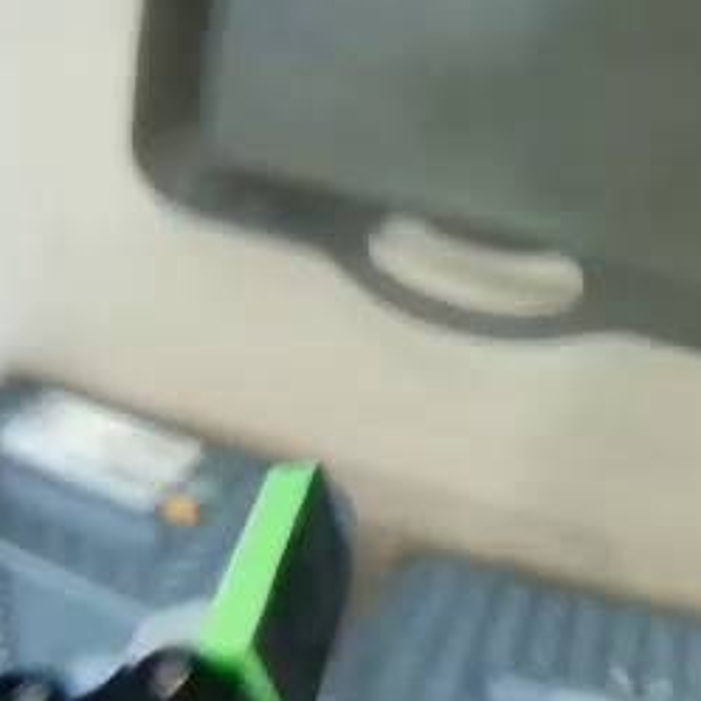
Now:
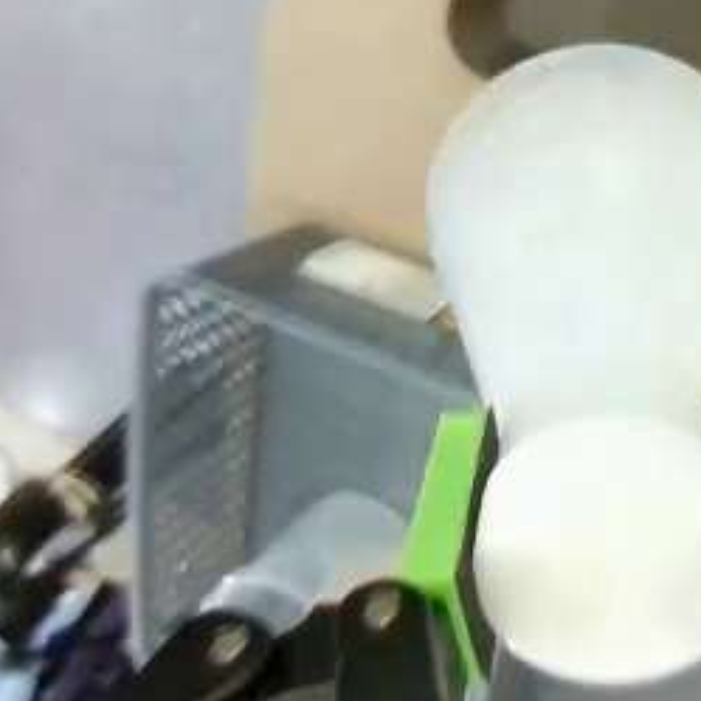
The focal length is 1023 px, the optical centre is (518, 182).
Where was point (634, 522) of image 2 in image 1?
out of view
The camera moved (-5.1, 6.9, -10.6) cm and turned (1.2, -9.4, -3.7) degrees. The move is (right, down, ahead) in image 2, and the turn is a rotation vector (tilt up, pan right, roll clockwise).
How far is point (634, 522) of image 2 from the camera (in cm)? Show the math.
Same point in image 1: out of view, so can't triangulate
Estimated depth ≈ 12.1 cm
